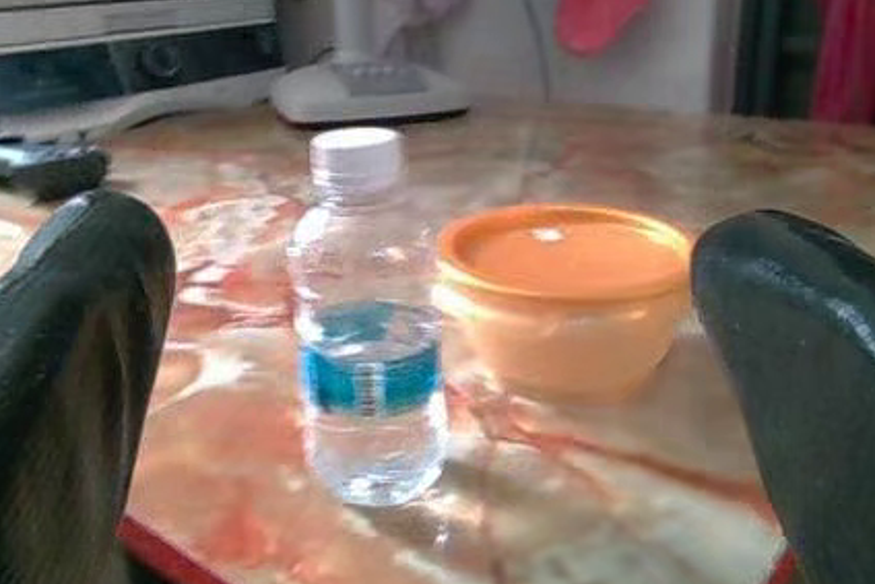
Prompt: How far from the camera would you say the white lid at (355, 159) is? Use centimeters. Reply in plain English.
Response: The camera sees the white lid at (355, 159) at a depth of 30.0 centimeters.

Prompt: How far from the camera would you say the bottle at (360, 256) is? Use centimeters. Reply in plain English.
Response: The camera sees the bottle at (360, 256) at a depth of 29.6 centimeters.

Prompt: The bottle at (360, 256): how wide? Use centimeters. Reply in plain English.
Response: A gripper closing on the bottle at (360, 256) needs an opening of about 5.2 centimeters.

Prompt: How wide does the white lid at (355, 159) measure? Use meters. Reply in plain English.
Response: The span of the white lid at (355, 159) from edge to edge is 0.034 meters.

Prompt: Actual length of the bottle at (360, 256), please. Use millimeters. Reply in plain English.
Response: In the real world, the longest dimension of the bottle at (360, 256) is about 140 millimeters.

